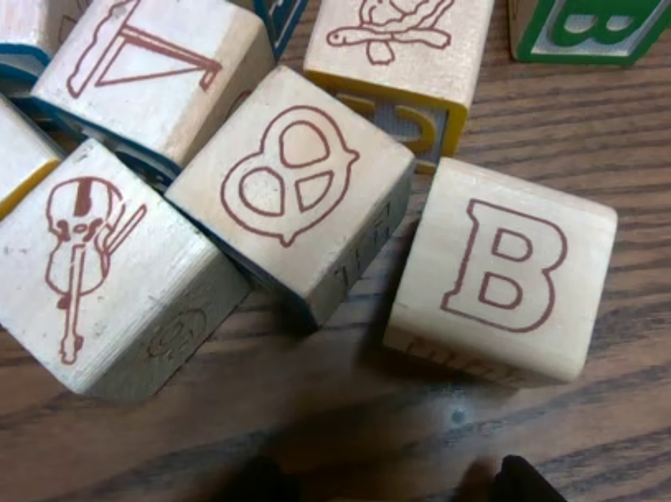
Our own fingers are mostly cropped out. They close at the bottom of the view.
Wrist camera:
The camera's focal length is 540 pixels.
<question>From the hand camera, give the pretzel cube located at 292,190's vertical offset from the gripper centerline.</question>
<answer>5.0 cm up</answer>
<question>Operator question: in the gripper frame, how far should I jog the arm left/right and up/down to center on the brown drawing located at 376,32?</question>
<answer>0.1 cm right; 7.3 cm up</answer>
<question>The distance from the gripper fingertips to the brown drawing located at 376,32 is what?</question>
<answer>7.9 cm</answer>
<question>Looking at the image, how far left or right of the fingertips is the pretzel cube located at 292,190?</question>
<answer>1.2 cm left</answer>
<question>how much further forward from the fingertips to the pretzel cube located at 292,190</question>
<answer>1.3 cm</answer>
